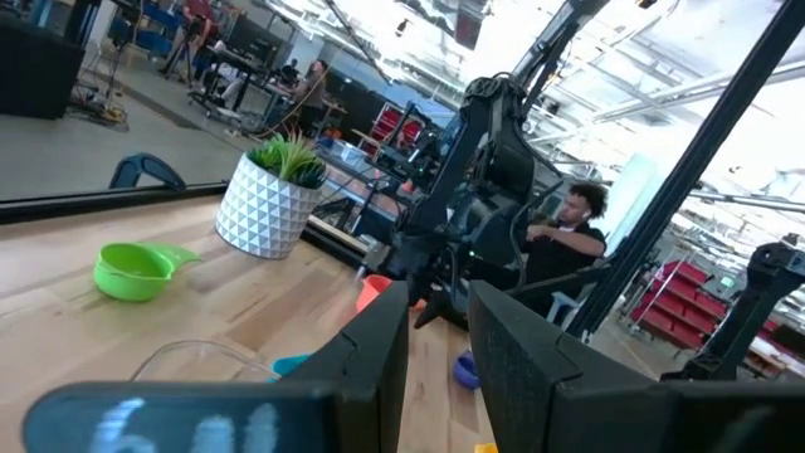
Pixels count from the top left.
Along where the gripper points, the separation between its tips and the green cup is 28.9 cm.
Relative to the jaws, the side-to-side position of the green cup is 28.8 cm to the left.
